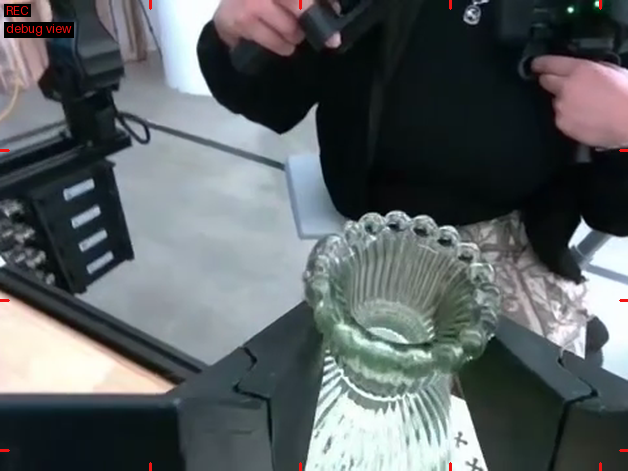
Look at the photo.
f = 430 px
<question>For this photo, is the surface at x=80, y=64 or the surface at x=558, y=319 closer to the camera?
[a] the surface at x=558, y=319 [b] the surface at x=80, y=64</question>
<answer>b</answer>
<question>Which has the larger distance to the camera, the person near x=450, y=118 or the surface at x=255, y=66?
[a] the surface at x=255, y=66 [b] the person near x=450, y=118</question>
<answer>b</answer>
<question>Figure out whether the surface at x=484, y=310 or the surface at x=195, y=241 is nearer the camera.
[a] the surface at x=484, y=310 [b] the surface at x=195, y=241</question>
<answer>a</answer>
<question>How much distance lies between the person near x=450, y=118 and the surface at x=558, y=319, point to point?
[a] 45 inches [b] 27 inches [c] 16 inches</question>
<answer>c</answer>
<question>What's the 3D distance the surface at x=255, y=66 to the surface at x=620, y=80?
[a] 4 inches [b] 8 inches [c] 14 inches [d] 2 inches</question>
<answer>c</answer>
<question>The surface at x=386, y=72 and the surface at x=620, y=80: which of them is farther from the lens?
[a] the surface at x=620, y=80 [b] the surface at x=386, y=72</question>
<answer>b</answer>
